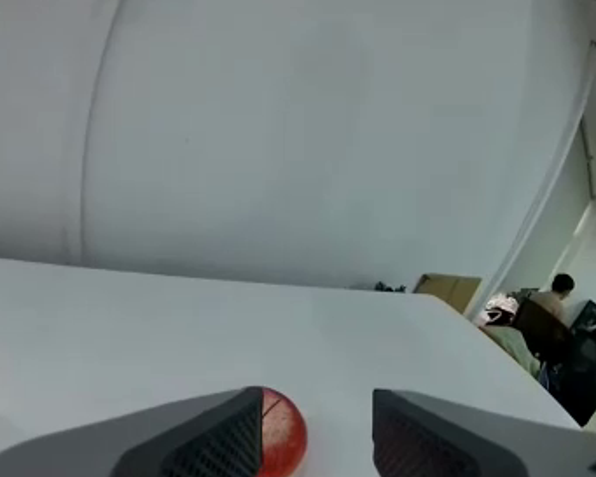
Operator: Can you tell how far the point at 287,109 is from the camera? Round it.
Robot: approx. 49 centimeters
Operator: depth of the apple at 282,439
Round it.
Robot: approx. 16 centimeters
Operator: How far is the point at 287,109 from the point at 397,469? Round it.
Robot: approx. 53 centimeters
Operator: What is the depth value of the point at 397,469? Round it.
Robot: approx. 6 centimeters
